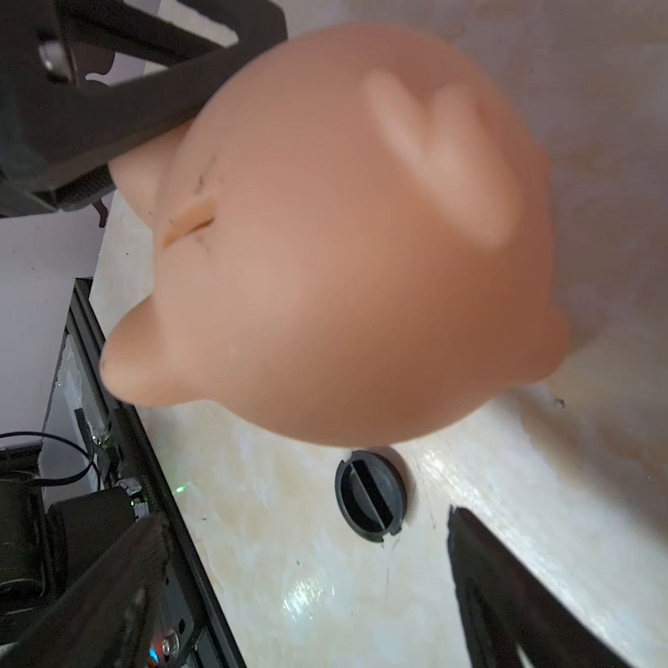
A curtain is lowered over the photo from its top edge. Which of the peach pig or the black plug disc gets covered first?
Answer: The peach pig.
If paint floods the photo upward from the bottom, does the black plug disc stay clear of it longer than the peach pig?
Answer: No.
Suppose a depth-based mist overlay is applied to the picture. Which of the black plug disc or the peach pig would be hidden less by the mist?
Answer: The peach pig.
